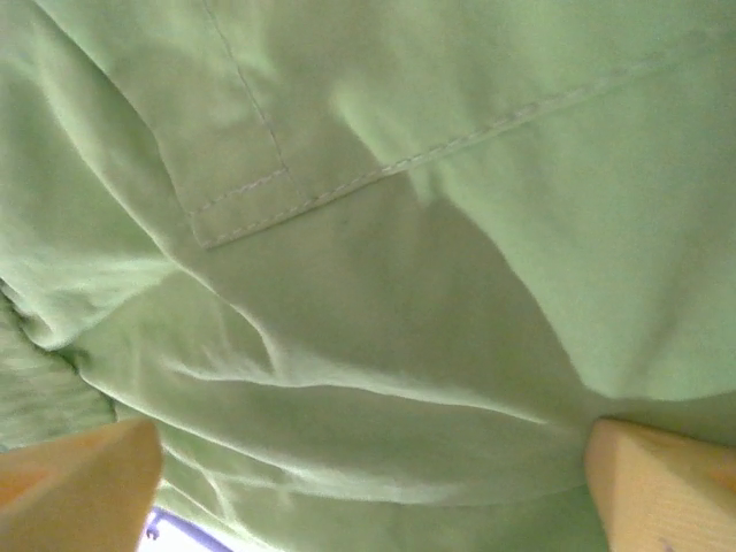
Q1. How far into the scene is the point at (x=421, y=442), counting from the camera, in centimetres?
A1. From the viewpoint of this photo, the point at (x=421, y=442) is 10.8 cm away.

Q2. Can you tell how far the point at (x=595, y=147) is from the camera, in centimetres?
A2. From the lens, the point at (x=595, y=147) is about 7.2 cm away.

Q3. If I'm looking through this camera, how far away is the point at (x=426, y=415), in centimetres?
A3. The camera sees the point at (x=426, y=415) at a depth of 10.7 cm.

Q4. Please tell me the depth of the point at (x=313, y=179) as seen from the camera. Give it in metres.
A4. The estimated depth of the point at (x=313, y=179) from the camera is 0.085 m.

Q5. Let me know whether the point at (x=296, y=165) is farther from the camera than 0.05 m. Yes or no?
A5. yes

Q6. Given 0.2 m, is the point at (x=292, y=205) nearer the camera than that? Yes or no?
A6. yes

